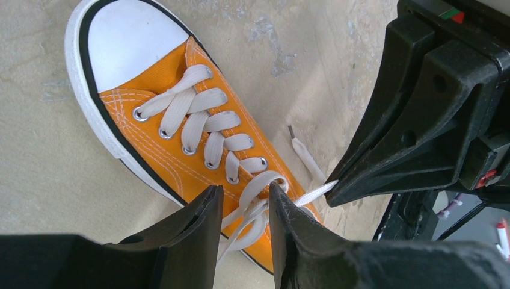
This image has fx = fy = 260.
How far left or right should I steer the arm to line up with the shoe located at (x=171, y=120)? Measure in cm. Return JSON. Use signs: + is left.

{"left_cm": 4.3}

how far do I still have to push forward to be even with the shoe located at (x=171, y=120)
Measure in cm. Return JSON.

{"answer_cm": 3.0}

